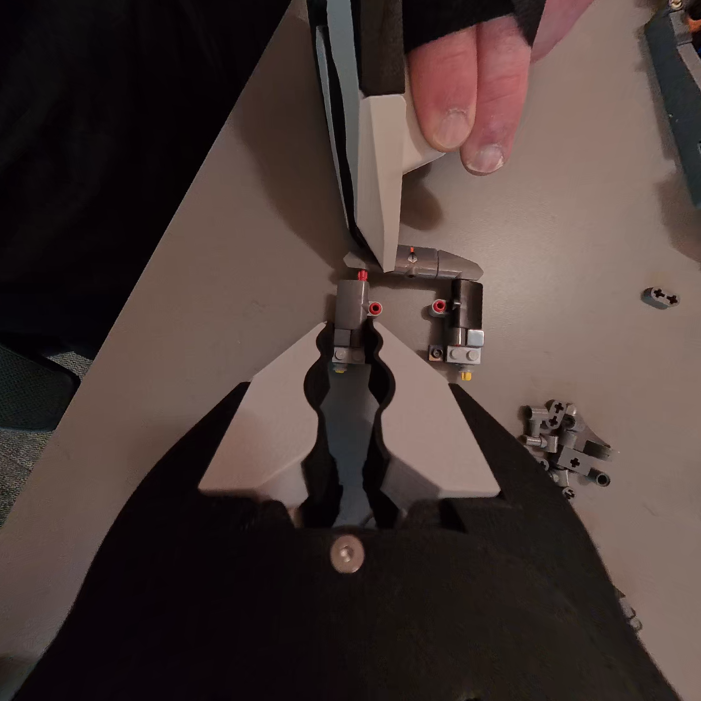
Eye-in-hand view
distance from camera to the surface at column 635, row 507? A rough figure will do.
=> 15 centimeters
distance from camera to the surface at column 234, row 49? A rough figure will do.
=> 18 centimeters
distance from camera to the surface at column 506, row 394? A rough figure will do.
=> 16 centimeters
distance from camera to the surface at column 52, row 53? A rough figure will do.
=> 14 centimeters
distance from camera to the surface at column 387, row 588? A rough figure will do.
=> 5 centimeters
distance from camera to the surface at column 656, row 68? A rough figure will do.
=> 16 centimeters
